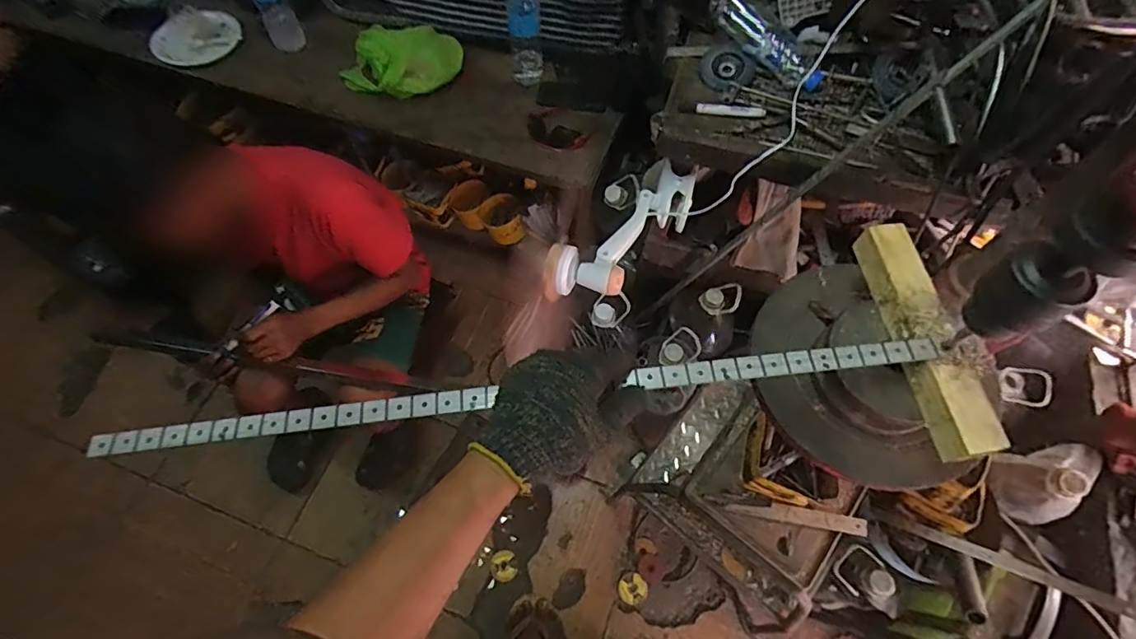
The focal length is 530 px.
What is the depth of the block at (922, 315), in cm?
50.3
